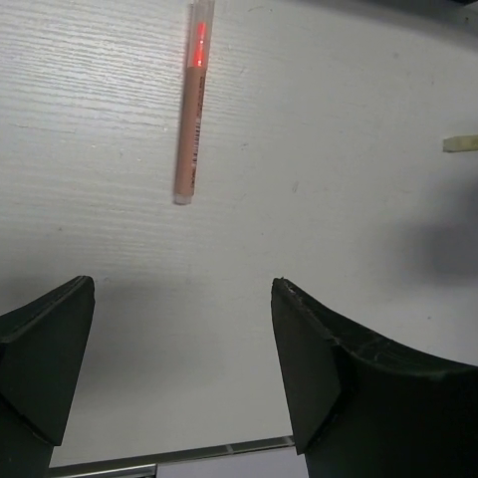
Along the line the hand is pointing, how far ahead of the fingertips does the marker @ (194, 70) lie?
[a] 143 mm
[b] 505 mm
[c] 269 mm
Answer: a
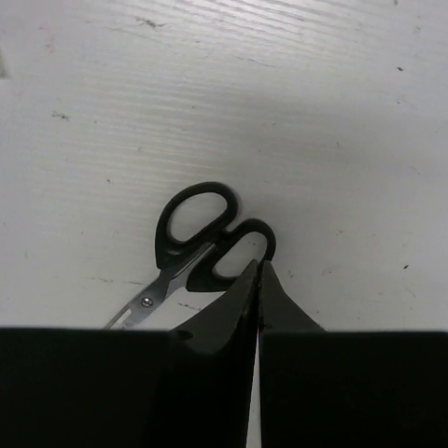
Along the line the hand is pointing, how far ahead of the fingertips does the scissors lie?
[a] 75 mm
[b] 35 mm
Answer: b
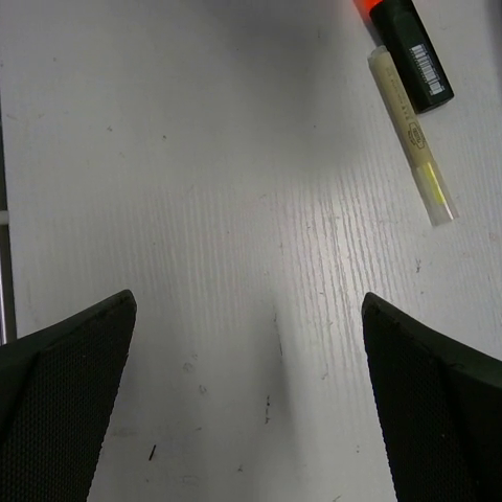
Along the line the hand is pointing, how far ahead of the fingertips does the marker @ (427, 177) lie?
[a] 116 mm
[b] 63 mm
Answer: a
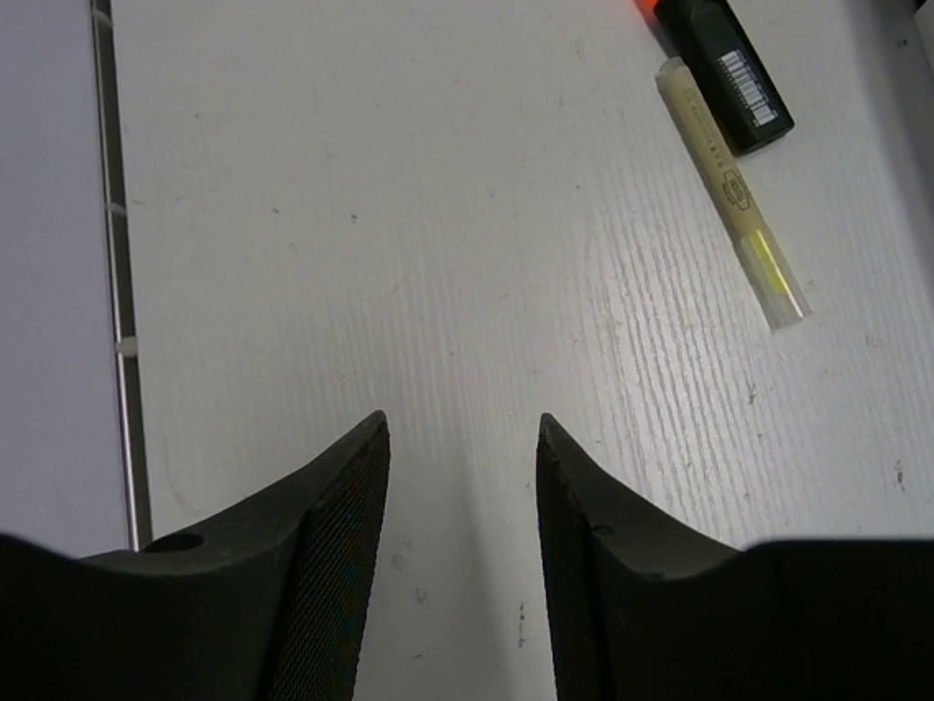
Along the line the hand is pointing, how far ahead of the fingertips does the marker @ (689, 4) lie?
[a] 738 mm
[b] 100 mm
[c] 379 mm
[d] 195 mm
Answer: d
